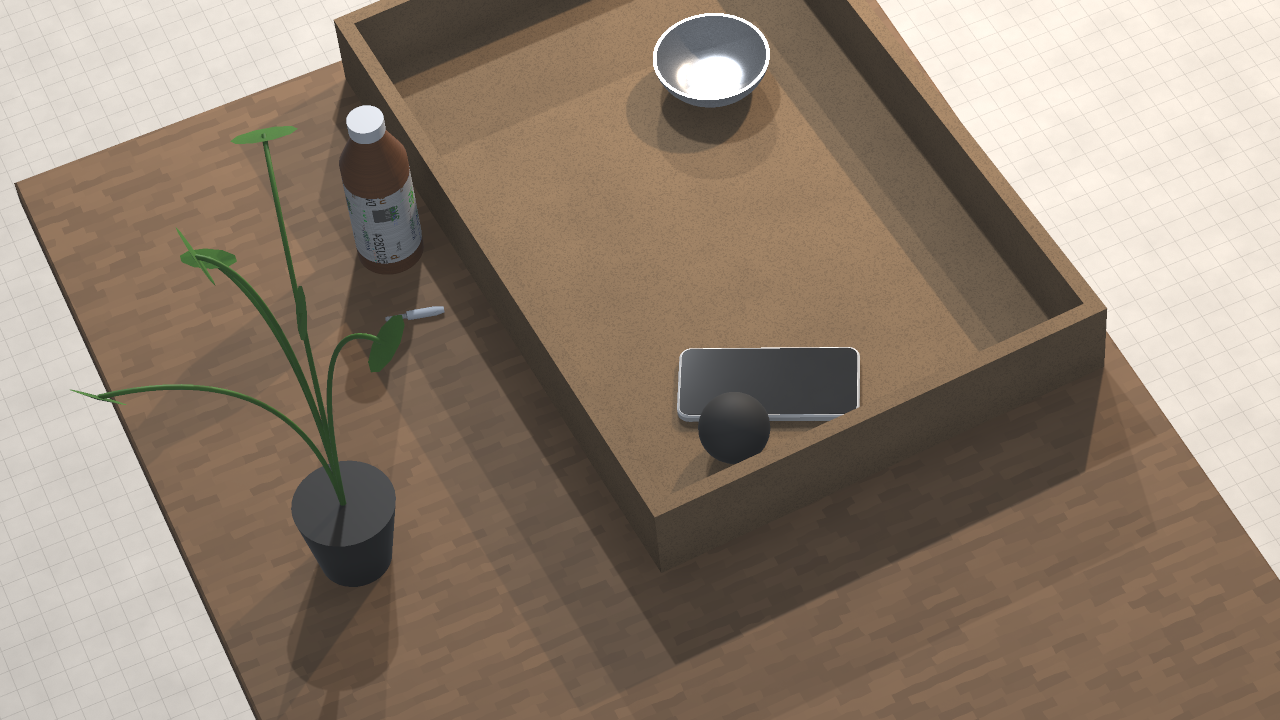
Would you say the bowl at <711, 59> lies more than 2.2 metres from where the camera is? True or false? True.
What's the distance to the bottle at <379, 195> from the camera position, in m? Reply in plain English. The depth of the bottle at <379, 195> is 2.88 metres.
how far apart point <234, 78> and the plug at <421, 313>
Report lengths in m. Reply in plain English. From point <234, 78> to the plug at <421, 313> it is 1.22 metres.
